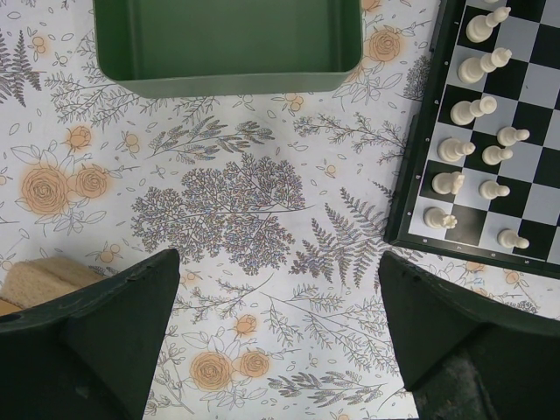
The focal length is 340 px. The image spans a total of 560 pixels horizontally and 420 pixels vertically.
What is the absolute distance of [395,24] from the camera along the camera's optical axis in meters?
0.290

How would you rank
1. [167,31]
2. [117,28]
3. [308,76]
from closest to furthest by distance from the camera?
[308,76]
[117,28]
[167,31]

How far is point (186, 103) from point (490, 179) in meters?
0.268

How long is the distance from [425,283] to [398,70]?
0.247 meters

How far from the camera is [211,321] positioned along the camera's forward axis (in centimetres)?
31.4

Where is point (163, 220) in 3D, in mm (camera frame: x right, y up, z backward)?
(-105, -7, -302)

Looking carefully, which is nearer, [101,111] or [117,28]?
[117,28]

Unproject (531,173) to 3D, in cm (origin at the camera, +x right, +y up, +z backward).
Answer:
(21.5, 3.4, -29.0)

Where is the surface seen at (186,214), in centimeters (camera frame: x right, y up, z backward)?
(-8.4, -0.1, -30.2)

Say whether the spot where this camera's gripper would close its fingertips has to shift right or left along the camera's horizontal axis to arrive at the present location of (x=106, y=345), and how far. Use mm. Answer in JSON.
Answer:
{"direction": "left", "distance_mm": 44}

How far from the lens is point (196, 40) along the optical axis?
11.23 inches

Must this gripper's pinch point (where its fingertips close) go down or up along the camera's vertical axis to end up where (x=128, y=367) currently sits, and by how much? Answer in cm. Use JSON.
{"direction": "down", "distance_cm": 2.6}

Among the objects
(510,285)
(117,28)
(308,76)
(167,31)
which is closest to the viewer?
(308,76)

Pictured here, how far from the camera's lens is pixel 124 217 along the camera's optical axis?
0.301m

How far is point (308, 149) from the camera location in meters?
0.299

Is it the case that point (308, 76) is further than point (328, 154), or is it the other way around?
point (328, 154)

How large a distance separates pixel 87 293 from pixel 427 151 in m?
0.271

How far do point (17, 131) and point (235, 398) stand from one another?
30.9 cm

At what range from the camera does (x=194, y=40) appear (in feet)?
0.936

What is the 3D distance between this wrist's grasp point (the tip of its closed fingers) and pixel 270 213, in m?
0.156

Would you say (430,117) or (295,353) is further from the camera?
(295,353)

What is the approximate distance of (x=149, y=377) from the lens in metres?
0.116

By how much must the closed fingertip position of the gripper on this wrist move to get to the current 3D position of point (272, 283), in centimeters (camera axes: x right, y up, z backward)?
(-0.6, -4.4, -16.2)

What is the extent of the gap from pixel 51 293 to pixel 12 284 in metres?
0.030

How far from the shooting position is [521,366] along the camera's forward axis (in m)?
0.061

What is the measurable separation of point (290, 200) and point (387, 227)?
89mm

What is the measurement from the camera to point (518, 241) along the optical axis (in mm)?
278
